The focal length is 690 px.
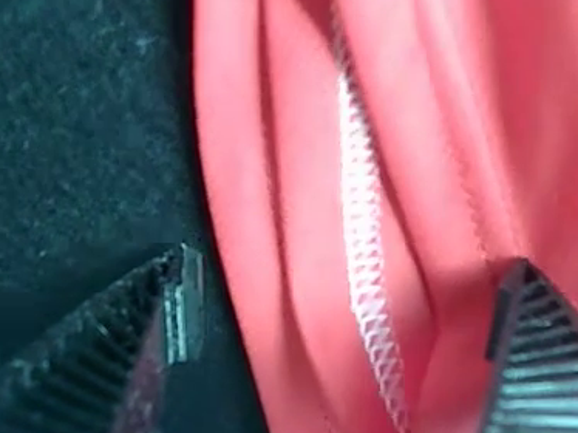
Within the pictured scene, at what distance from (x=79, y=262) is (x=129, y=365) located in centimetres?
3.5

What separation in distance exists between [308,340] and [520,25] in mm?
67

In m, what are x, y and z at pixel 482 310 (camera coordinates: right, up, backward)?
(0.035, -0.017, -0.129)

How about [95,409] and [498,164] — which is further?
[498,164]

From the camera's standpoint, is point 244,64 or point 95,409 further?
point 244,64

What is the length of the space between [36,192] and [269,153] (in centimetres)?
4.2

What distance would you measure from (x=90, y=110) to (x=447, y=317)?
0.244ft

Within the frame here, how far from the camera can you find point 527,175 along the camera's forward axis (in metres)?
0.122

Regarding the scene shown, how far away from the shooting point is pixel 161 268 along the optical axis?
0.402 ft

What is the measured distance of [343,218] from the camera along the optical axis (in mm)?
123

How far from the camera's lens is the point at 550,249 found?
126 millimetres

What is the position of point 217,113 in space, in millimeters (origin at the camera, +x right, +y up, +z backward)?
(-12, 18, -119)

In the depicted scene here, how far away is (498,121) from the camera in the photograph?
0.393 feet

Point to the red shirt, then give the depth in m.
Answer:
(464,76), 0.115 m

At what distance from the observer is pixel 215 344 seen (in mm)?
139

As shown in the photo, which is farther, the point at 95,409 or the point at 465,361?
the point at 465,361

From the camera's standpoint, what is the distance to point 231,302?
13.5cm

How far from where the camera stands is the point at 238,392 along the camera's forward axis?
144mm
